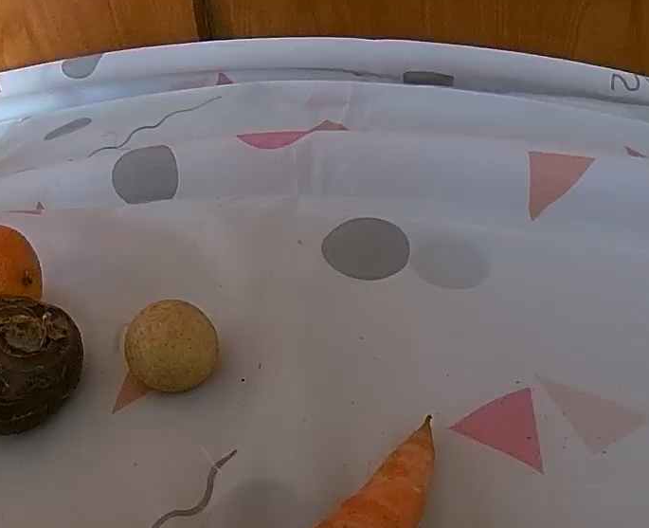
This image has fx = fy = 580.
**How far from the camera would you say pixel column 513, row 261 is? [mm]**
197 mm.

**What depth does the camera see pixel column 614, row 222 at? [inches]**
8.1 in.

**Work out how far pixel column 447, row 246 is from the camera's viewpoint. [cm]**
20.4 cm.

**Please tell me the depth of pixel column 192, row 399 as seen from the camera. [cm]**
15.4 cm.

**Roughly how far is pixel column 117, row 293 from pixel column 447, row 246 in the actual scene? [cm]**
11.6 cm.

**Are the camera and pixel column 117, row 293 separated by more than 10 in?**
No.

